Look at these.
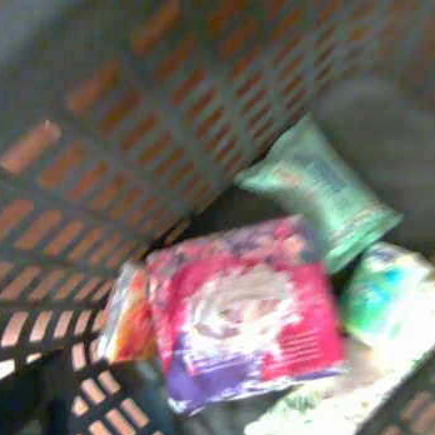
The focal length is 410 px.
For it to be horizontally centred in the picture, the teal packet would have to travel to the left.
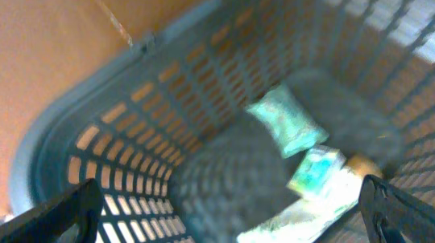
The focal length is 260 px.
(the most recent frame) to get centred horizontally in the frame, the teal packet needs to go left.
